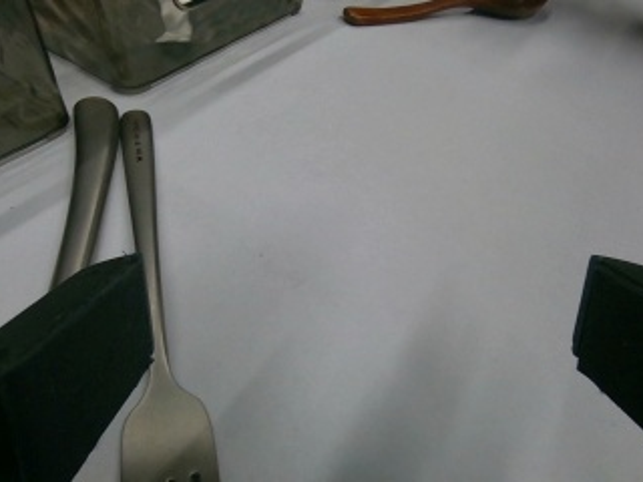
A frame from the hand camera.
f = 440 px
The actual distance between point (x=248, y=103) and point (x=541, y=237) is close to 0.153 m.
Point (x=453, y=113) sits 0.244 m from the camera.
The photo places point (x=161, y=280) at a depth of 0.151 m.
